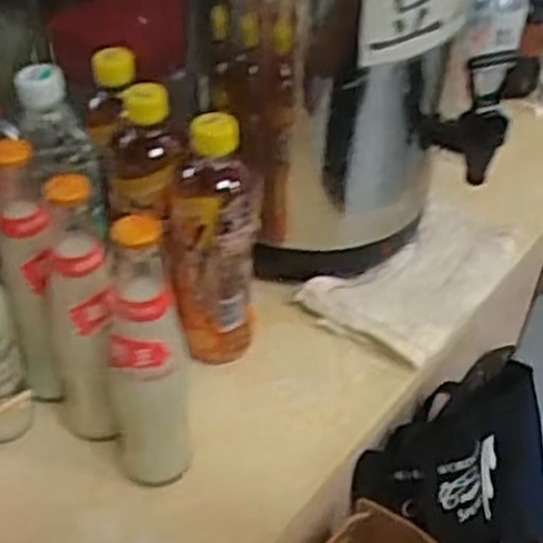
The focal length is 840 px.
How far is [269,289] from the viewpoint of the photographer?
2.606 ft

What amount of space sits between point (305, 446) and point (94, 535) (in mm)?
183

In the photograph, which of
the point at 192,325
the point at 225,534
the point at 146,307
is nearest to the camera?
the point at 146,307

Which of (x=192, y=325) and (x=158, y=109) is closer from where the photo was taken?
(x=158, y=109)

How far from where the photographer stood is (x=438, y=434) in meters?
1.098

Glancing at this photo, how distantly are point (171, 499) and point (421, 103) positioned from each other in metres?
0.376

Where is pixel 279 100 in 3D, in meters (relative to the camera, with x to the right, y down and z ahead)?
(0.006, -0.143, 0.724)

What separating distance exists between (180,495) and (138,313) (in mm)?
178

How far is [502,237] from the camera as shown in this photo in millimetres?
837

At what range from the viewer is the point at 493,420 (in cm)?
111.9

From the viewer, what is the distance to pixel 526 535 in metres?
1.117

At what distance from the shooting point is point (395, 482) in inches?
42.17

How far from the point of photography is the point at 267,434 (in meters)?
0.672

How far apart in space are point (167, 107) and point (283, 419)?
26.4cm

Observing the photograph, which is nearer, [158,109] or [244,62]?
[158,109]

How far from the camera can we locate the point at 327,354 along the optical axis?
2.393 ft

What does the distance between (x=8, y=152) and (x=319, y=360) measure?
32.0 cm

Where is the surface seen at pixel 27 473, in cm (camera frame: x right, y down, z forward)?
(-18.8, 15.5, 62.2)

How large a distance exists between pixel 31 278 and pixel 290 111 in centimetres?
26.4

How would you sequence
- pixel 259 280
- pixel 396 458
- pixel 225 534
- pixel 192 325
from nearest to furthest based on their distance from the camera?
pixel 225 534, pixel 192 325, pixel 259 280, pixel 396 458

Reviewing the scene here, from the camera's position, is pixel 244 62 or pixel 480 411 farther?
pixel 480 411

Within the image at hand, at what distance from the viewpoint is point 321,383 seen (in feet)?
2.325

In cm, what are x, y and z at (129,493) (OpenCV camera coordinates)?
(-10.7, 16.7, 61.2)
